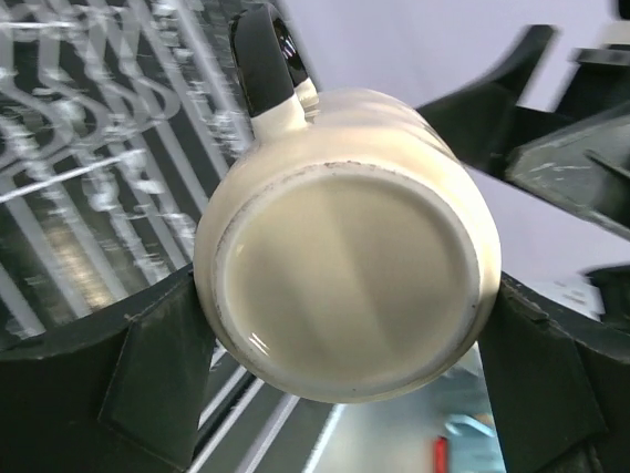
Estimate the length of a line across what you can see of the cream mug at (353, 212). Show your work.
True span ≈ 7.2 cm
Endpoints: (216, 190), (498, 237)
Apparent span = √((498 - 216)² + (237 - 190)²) = 286 px
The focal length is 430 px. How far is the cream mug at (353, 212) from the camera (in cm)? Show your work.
Distance from the camera = focal length · true span / apparent span = 430 · 7.2 / 286 = 10.8 cm
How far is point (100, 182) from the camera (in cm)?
35.0
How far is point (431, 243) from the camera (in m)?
0.105
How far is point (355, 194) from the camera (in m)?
0.101
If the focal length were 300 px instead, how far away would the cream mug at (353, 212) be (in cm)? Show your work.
Distance from the camera = focal length · true span / apparent span = 300 · 7.2 / 286 = 7.6 cm
